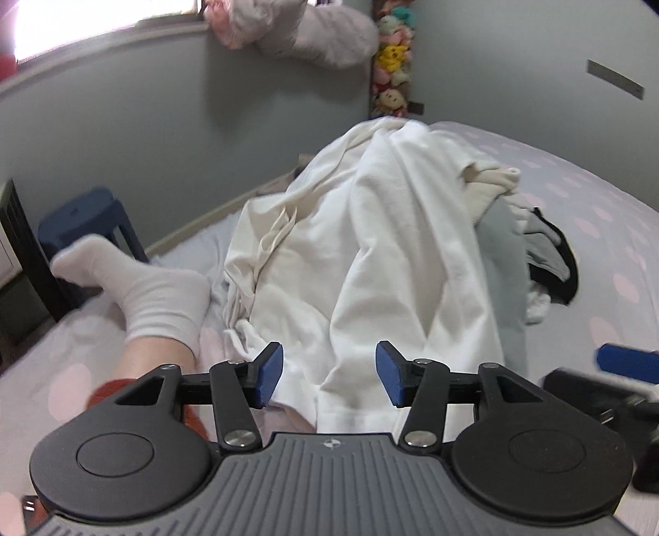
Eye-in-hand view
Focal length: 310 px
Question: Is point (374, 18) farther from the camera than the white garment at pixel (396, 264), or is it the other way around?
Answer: point (374, 18)

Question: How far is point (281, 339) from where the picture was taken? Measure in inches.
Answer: roughly 9.9 inches

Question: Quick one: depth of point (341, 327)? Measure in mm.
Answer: roughly 231 millimeters

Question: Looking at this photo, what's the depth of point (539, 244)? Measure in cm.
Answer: roughly 33.6 centimeters

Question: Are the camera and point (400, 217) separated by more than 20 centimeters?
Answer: yes

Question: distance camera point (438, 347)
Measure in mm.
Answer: roughly 209 millimeters

